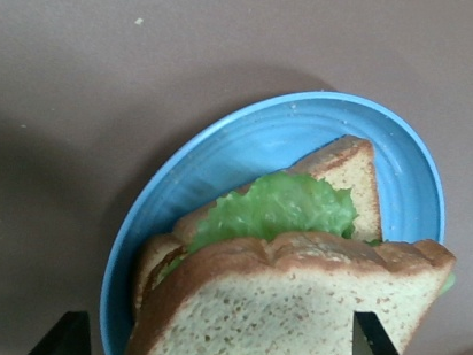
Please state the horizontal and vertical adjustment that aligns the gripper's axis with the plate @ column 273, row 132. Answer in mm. right: 22 mm; up: 67 mm
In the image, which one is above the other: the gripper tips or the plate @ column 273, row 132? the plate @ column 273, row 132
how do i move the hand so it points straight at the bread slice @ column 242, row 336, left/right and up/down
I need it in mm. right: 7 mm; down: 10 mm
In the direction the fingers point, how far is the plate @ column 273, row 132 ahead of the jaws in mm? 61 mm
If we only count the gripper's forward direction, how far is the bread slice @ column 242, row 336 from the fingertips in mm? 8 mm
